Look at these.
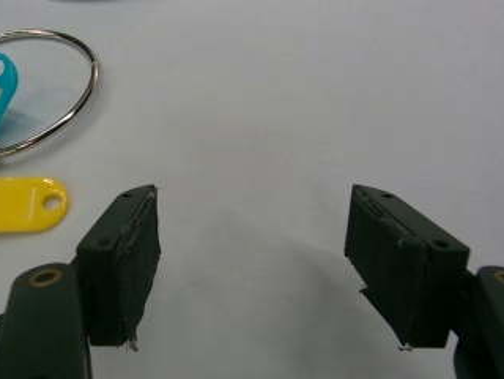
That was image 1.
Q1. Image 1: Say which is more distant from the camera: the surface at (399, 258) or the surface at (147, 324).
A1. the surface at (147, 324)

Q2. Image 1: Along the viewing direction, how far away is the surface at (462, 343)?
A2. 69mm

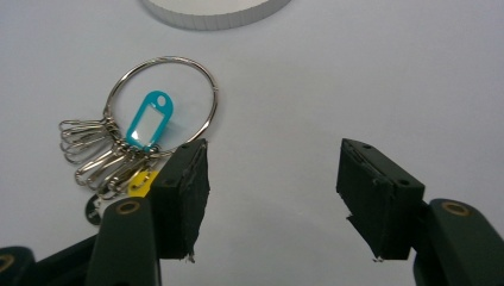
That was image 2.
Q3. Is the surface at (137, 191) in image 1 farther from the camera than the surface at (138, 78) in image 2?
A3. no

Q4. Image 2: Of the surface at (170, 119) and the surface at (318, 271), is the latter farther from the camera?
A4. no

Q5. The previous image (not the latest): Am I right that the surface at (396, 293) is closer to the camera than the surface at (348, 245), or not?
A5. yes

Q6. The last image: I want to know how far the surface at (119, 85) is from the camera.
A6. 205mm

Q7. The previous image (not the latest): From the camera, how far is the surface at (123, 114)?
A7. 153mm

